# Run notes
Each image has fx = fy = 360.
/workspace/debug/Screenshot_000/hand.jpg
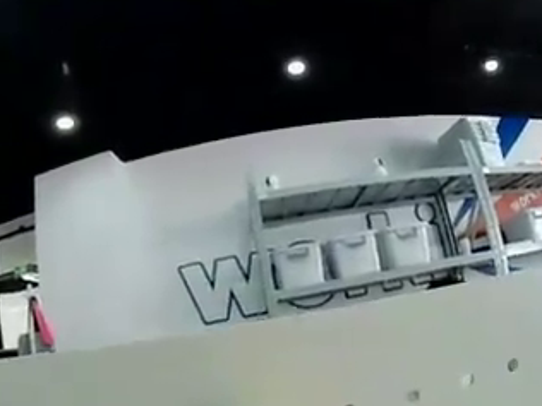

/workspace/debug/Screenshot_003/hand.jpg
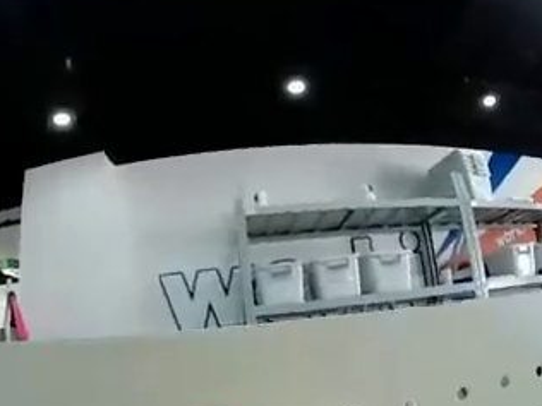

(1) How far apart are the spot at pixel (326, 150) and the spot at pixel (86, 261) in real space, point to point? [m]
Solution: As the crow flies, the spot at pixel (326, 150) to the spot at pixel (86, 261) is 2.05 metres.
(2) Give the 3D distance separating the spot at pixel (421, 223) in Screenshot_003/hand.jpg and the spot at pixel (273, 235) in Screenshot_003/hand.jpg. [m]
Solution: The spot at pixel (421, 223) in Screenshot_003/hand.jpg and the spot at pixel (273, 235) in Screenshot_003/hand.jpg are 1.19 metres apart.
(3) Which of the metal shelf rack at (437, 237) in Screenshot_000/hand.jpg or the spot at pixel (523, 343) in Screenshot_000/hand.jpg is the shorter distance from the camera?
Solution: Between the metal shelf rack at (437, 237) in Screenshot_000/hand.jpg and the spot at pixel (523, 343) in Screenshot_000/hand.jpg, the one that comes first in depth is the spot at pixel (523, 343) in Screenshot_000/hand.jpg.
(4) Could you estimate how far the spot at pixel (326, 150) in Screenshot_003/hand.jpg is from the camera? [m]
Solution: Along the camera's viewing axis, the spot at pixel (326, 150) in Screenshot_003/hand.jpg is 2.96 metres out.
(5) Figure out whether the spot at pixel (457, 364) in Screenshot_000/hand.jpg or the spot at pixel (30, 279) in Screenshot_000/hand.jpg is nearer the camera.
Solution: Measured from the camera, the closer of the spot at pixel (30, 279) in Screenshot_000/hand.jpg and the spot at pixel (457, 364) in Screenshot_000/hand.jpg is the spot at pixel (457, 364) in Screenshot_000/hand.jpg.
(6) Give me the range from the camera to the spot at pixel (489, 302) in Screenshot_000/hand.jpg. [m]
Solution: The distance from the camera to the spot at pixel (489, 302) in Screenshot_000/hand.jpg is 0.13 metres.
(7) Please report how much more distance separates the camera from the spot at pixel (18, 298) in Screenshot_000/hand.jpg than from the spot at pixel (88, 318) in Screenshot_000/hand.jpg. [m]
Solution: Relative to the camera, the spot at pixel (18, 298) in Screenshot_000/hand.jpg is deeper than the spot at pixel (88, 318) in Screenshot_000/hand.jpg by 0.61 metres.
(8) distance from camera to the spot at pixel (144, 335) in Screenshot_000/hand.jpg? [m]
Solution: Judging by eye, the spot at pixel (144, 335) in Screenshot_000/hand.jpg is 2.27 metres from the camera.
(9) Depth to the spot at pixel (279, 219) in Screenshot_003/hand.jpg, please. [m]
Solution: In camera coordinates, the spot at pixel (279, 219) in Screenshot_003/hand.jpg has a depth of 2.24 metres.
